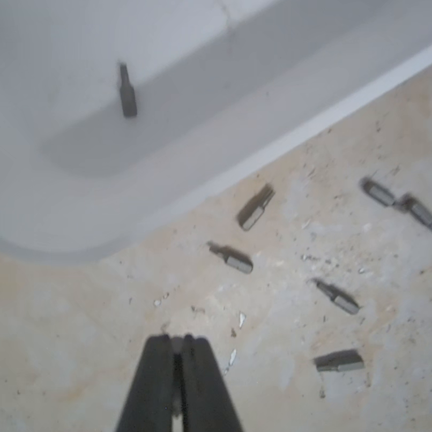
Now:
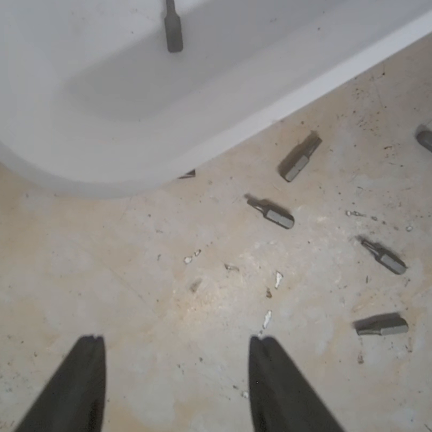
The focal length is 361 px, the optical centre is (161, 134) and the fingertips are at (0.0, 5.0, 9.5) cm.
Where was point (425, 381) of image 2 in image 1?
[385, 414]
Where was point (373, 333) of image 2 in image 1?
[332, 369]
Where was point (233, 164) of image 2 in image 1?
[196, 215]
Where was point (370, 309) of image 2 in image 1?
[328, 346]
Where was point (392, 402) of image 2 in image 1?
out of view
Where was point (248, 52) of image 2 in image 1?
[202, 116]
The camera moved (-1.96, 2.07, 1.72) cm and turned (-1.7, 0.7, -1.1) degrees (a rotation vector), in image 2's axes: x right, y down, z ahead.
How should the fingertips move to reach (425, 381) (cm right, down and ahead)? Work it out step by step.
Match in image 1: (385, 414)
Lens distortion: small
Without the rotation = (385, 414) rotated by (1.7, -0.7, 1.1) degrees = (369, 399)
Disparity in x = 369 − 425 = -56 px
Pixels from centre = 369 − 161 = 208 px
Depth = (focal length × move right − pixels from centre × move ahead) ÷ disparity = (361 × (-1.96) − 208 × 1.72) ÷ (-56) = (-707.56 − 357.76) ÷ (-56) = -1065.32 ÷ (-56) = 19.0 cm
Right of the camera ≈ 13.9 cm
Down from the camera ≈ 12.2 cm
From the fingertips = (right, down, depth) − fingertips = (13.9, 12.2, 19.0) − (0.0, 5.0, 9.5) = (13.9, 7.2, 9.5) cm
If I closed now, would that point be between the fingertips? no
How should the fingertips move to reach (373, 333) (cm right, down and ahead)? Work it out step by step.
Match in image 1: (332, 369)
Lens distortion: small
Without the rotation = (332, 369) rotated by (1.7, -0.7, 1.1) degrees = (319, 356)
Disparity in x = 319 − 373 = -54 px
Pixels from centre = 319 − 161 = 158 px
Depth = (focal length × move right − pixels from centre × move ahead) ÷ disparity = (361 × (-1.96) − 158 × 1.72) ÷ (-54) = (-707.56 − 271.76) ÷ (-54) = -979.32 ÷ (-54) = 18.1 cm
Right of the camera ≈ 10.7 cm
Down from the camera ≈ 9.3 cm
From the fingertips = (right, down, depth) − fingertips = (10.7, 9.3, 18.1) − (0.0, 5.0, 9.5) = (10.7, 4.3, 8.6) cm
If I closed now, would that point be between the fingertips? no
